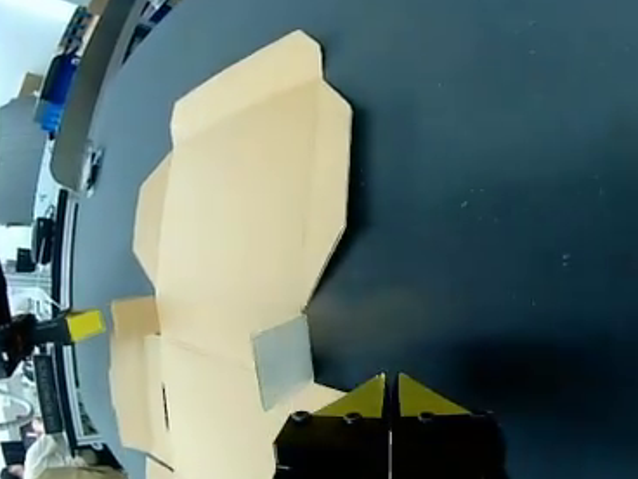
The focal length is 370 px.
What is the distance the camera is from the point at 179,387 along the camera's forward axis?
0.935 ft

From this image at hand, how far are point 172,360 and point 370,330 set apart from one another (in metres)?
0.212

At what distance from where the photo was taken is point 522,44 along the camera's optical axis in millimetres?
130

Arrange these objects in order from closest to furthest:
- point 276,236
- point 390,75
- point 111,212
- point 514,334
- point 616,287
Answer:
point 616,287
point 514,334
point 390,75
point 276,236
point 111,212

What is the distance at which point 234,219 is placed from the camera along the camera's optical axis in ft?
0.805

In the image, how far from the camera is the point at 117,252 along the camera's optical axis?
0.423 metres

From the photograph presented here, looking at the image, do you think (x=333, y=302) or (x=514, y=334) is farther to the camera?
(x=333, y=302)

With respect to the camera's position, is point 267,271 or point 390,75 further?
point 267,271

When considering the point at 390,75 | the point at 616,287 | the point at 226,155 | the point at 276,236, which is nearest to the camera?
the point at 616,287

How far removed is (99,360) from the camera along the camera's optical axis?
47.1 cm

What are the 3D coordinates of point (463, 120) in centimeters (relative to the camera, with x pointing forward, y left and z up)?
(14.7, -6.2, 5.4)

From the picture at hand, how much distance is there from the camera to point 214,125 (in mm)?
286

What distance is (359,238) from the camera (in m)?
0.176

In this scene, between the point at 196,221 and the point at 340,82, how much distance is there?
15.5 centimetres

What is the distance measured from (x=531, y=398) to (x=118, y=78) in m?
0.812

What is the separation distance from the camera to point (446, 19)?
15.8cm

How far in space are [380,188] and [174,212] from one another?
21.2cm

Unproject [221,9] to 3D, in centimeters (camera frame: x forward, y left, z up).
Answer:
(34.0, 12.2, 25.1)

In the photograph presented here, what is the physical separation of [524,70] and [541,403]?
0.464ft

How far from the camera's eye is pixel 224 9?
1.092ft

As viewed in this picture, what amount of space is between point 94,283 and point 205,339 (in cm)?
36.7

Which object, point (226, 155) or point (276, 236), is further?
point (226, 155)

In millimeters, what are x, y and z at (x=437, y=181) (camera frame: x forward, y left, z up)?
(152, -51, 26)
